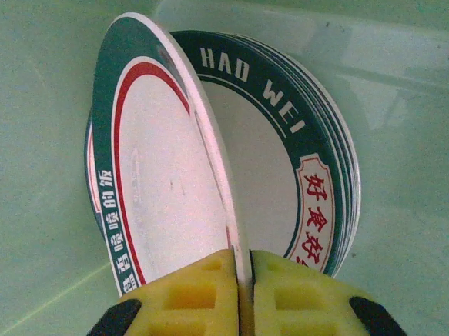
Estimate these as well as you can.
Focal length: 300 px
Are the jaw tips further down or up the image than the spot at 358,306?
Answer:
up
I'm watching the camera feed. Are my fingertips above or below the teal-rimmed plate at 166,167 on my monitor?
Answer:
below
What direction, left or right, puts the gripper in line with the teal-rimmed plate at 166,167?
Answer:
left
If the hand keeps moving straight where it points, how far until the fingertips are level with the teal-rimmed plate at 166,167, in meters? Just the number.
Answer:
0.066
